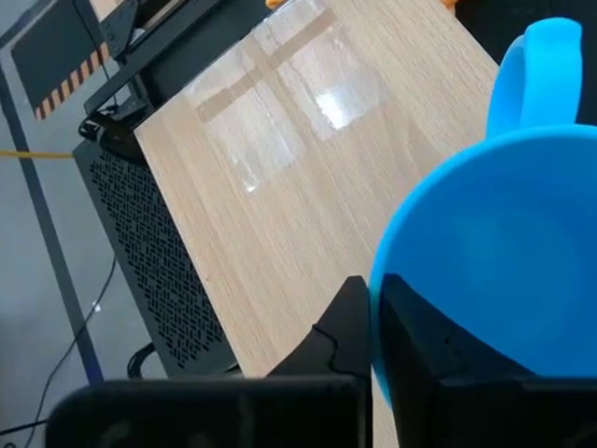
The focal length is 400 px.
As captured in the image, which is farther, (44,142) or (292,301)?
(44,142)

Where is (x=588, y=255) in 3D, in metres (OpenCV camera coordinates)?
(0.090, 0.010, 0.115)

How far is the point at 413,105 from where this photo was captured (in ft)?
0.634

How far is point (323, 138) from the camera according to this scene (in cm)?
21.0

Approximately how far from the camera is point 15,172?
5.924ft

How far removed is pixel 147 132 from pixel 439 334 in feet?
0.752

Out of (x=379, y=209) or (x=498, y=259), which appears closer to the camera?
(x=498, y=259)

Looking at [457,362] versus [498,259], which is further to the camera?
[498,259]

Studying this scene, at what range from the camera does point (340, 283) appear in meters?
0.197

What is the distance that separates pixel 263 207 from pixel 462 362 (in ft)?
0.550

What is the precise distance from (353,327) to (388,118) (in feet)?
0.483

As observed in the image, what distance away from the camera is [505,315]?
0.427 ft

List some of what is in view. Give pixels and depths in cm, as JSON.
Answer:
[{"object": "handle", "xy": [534, 67], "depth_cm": 9.5}]

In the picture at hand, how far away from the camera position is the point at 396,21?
7.96 inches

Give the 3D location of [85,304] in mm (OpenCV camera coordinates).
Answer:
(-778, 295, 1550)

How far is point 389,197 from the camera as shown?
7.60 inches

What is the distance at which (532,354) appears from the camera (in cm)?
12.4

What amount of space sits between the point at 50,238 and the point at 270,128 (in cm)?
173.4
